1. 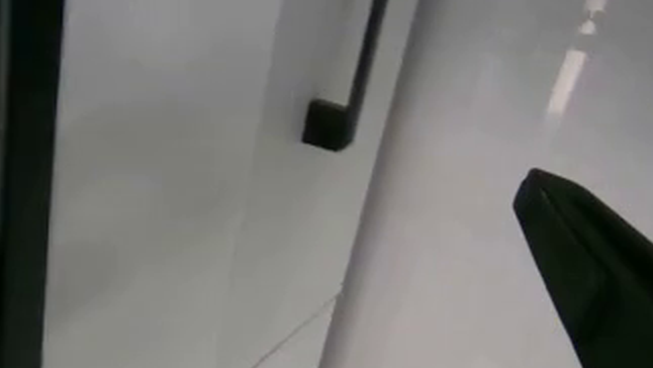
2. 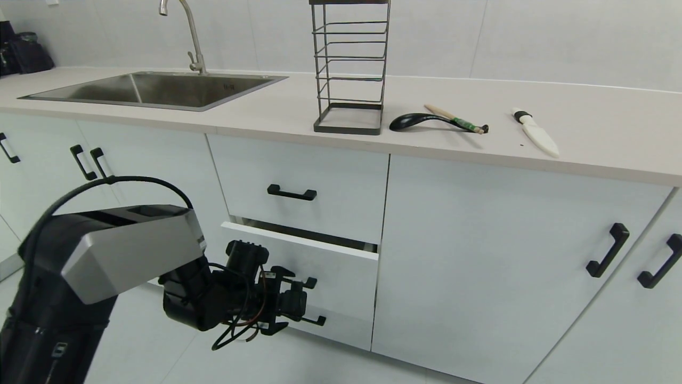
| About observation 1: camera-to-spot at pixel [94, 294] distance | 0.200 m |
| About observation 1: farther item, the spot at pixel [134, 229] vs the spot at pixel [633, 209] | The spot at pixel [633, 209] |
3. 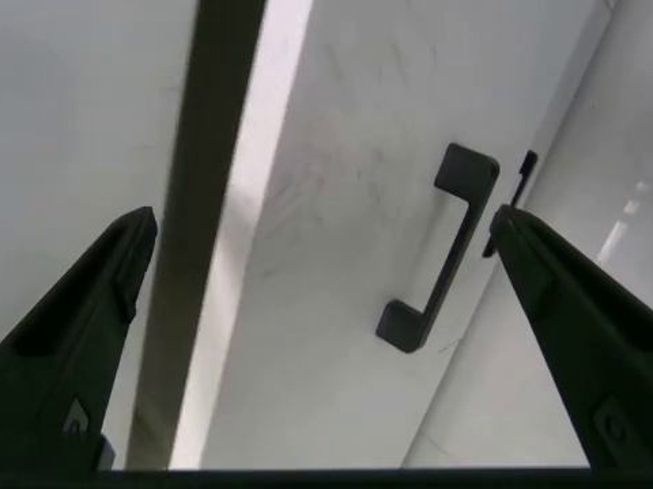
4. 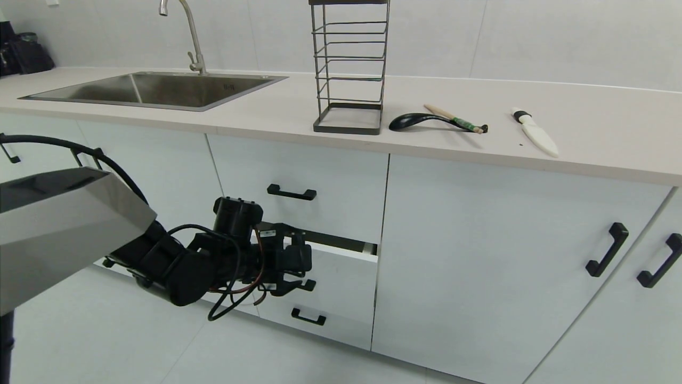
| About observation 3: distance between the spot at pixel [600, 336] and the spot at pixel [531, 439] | 0.584 m |
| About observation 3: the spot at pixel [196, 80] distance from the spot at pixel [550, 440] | 0.606 m |
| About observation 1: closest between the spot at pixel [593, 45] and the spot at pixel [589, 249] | The spot at pixel [589, 249] |
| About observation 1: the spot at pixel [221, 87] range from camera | 0.231 m |
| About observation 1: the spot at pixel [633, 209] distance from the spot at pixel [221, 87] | 0.328 m |
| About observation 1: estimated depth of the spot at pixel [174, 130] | 0.214 m |
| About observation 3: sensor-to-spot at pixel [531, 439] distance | 0.583 m |
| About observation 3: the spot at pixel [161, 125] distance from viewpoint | 0.159 m |
